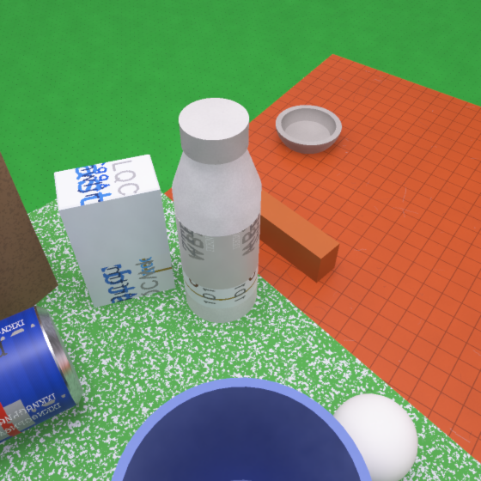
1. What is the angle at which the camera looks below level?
49 deg
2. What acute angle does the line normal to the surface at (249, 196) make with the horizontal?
19 deg
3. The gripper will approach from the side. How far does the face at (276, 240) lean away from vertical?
0 deg
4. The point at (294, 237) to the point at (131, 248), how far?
9.8 centimetres
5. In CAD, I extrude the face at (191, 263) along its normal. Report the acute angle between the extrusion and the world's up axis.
90 deg
